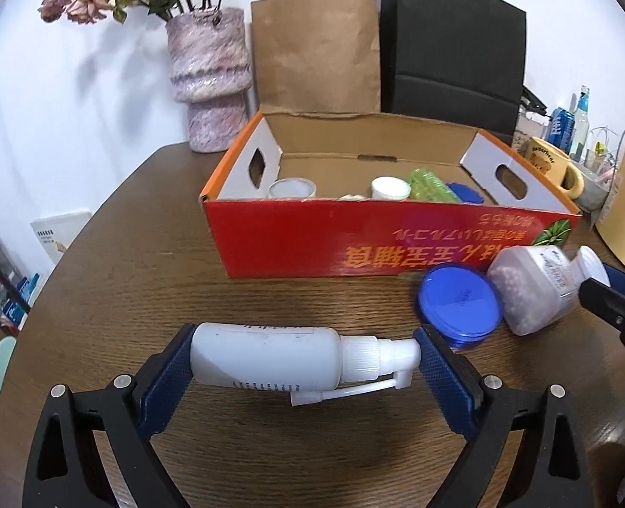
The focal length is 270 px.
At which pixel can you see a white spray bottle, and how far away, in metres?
(265, 361), 0.090 metres

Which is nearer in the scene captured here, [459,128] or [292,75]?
[459,128]

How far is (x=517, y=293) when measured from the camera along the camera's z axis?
0.146 meters

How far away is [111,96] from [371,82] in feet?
1.747

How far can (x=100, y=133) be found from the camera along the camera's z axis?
420 mm

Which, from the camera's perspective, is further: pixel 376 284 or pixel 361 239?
pixel 376 284

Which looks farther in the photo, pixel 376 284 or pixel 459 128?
pixel 459 128

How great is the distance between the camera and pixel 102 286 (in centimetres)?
18.3

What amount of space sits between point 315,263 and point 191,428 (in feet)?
0.434

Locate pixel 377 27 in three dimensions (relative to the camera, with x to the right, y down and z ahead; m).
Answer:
(0.105, -0.355, 0.294)

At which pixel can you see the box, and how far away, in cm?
(352,248), 17.1 cm

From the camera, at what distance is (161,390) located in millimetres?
66

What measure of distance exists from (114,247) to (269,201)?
19.9 cm

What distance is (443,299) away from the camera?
0.530ft

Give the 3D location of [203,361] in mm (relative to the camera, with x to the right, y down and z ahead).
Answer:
(-42, 42, 90)

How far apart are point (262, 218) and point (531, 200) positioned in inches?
11.30

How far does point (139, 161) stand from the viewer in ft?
1.596

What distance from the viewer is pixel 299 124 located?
0.319 metres

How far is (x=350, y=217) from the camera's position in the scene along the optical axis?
5.97 inches
